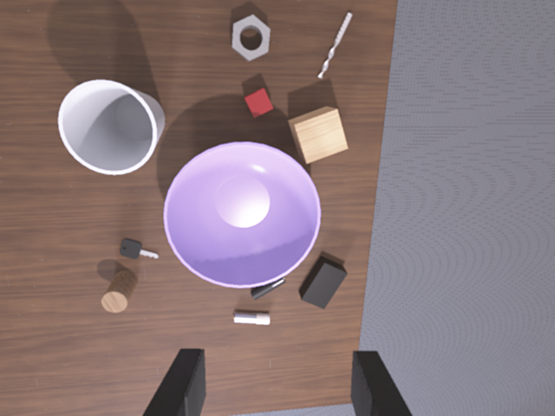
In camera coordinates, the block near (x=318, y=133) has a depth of 38 centimeters.
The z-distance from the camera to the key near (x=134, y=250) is 45 centimeters.
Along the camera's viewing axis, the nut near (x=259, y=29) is 36 centimeters out.
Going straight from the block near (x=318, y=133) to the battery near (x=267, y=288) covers 22 centimeters.
